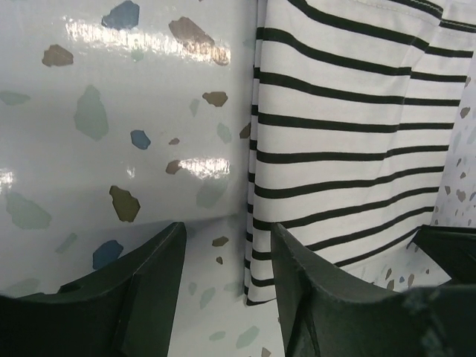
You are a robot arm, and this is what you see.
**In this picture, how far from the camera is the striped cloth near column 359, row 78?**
17.1 cm

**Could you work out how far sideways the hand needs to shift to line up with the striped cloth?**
Right 7.8 cm

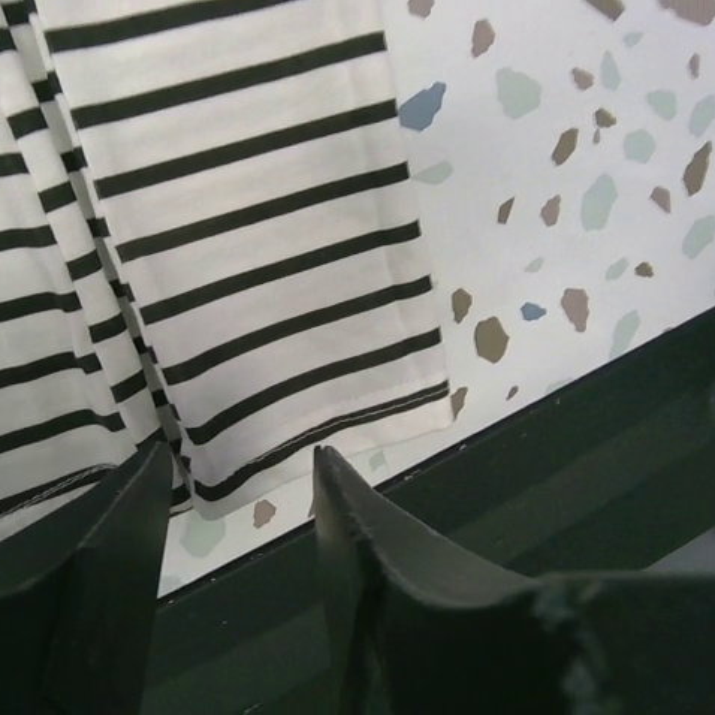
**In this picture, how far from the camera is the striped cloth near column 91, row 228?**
16.9 cm

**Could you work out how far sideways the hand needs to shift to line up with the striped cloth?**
Left 4.4 cm

